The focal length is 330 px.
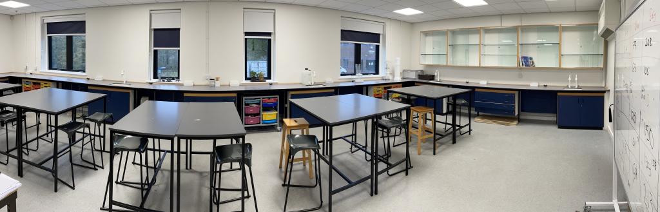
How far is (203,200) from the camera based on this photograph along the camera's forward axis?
9.67ft

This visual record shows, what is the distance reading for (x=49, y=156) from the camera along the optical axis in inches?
159

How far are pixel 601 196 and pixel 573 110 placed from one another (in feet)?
11.8

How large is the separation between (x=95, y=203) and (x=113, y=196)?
0.17 metres

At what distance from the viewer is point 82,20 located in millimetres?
6906

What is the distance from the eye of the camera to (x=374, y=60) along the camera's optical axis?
26.9 feet

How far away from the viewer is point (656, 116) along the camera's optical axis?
3.77 ft

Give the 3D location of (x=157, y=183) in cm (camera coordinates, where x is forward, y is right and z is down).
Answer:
(327, -169, 76)

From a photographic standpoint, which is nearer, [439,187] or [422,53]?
[439,187]

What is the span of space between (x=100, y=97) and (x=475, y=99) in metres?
6.50

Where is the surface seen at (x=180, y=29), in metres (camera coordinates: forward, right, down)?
(6.08, -2.73, -1.38)

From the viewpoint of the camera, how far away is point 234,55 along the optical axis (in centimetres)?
609

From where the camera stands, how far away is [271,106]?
18.8 ft

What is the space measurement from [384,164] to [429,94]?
1475mm

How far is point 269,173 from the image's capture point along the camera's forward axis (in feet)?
11.9

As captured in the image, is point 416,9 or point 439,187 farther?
point 416,9

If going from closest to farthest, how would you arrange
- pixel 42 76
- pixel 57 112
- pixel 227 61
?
pixel 57 112, pixel 227 61, pixel 42 76

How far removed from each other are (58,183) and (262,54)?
3.91 m

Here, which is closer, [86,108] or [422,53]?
[86,108]

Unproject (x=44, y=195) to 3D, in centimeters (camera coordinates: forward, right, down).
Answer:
(295, -252, 79)

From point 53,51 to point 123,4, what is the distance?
293cm

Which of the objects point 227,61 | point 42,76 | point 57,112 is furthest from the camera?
point 42,76

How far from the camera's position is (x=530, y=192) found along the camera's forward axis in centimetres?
315
